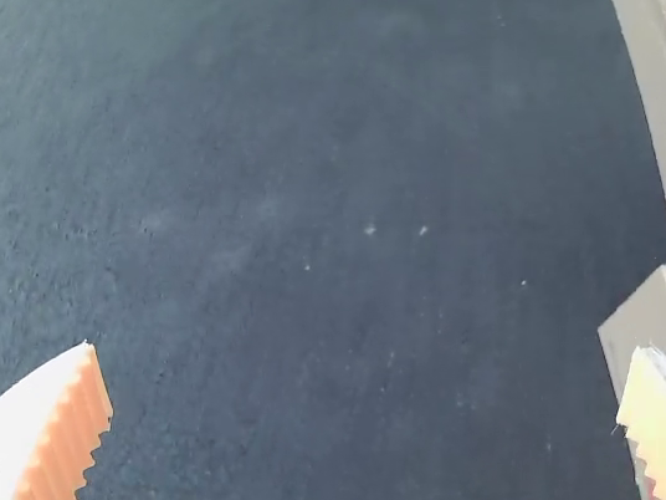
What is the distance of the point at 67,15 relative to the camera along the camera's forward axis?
41.7cm

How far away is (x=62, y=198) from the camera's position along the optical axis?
1.173 ft

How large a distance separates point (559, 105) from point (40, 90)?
319 millimetres

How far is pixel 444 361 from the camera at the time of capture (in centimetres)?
31.2

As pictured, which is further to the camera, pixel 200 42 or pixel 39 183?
pixel 200 42

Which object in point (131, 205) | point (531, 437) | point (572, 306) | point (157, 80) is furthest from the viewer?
point (157, 80)

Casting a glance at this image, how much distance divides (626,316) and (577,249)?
0.202 feet

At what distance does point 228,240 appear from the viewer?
342mm

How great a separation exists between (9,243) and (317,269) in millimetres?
179

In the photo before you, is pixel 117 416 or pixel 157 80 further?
pixel 157 80

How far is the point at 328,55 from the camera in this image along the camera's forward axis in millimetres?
386

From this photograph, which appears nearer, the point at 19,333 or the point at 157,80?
the point at 19,333

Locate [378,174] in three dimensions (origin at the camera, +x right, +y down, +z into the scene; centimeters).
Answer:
(2.3, -3.9, 35.3)

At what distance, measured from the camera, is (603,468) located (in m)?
0.29

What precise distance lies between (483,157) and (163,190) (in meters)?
0.17

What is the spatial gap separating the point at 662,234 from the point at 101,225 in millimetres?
301

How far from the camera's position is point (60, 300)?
13.13 inches

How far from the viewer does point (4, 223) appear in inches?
13.93

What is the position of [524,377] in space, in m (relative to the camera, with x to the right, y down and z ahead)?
(0.089, 0.060, 0.307)

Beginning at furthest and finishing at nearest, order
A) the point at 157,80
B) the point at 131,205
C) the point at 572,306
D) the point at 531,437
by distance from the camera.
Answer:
the point at 157,80, the point at 131,205, the point at 572,306, the point at 531,437

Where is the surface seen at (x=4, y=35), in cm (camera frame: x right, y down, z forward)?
(-24.1, -15.4, 41.7)

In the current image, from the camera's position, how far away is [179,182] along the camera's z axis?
35.7cm

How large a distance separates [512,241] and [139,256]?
0.19 metres
